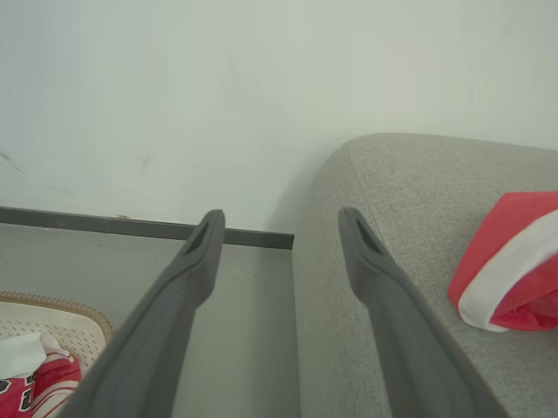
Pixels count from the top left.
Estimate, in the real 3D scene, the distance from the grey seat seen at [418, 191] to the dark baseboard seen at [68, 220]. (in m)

0.657 m

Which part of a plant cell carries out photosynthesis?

The chloroplast

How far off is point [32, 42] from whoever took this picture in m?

0.362 m

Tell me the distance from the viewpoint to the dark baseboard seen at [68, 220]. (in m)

0.586 m

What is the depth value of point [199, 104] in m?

0.429 m

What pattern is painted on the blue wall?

The wall is plain white, not blue.

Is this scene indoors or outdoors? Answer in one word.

Indoors

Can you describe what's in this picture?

Two dark gripper fingers reach toward a grey upholstered piece of furniture with a red and white cloth on it, while a light basket holding red and white fabric sits at the lower left near a pale wall.

